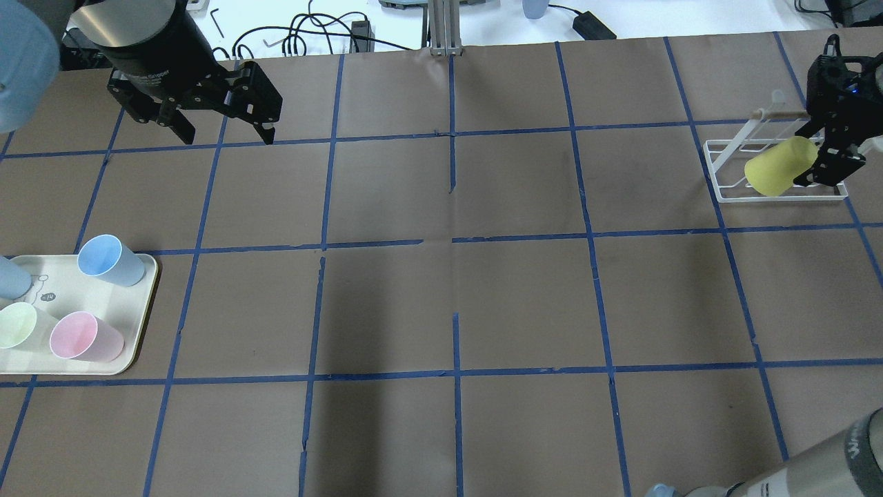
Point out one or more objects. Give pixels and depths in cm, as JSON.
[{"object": "black power adapter", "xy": [585, 23], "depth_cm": 116.2}, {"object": "black allen key", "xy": [212, 12], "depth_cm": 129.2}, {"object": "blue cup on desk", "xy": [532, 9], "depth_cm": 118.3}]
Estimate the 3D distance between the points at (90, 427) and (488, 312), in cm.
67.3
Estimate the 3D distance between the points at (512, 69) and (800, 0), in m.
0.760
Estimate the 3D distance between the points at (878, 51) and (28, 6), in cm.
138.0
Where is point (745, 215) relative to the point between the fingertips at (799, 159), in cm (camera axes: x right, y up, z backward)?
-1.1, -7.9, -11.7
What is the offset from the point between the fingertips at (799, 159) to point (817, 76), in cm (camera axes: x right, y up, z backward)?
-7.7, 8.0, 13.7
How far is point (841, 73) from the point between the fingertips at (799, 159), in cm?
17.7
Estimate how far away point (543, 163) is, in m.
0.943
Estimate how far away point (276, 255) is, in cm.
89.8
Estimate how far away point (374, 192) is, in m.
0.938
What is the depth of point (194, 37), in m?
0.404
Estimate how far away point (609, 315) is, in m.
0.809
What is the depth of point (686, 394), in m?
0.753
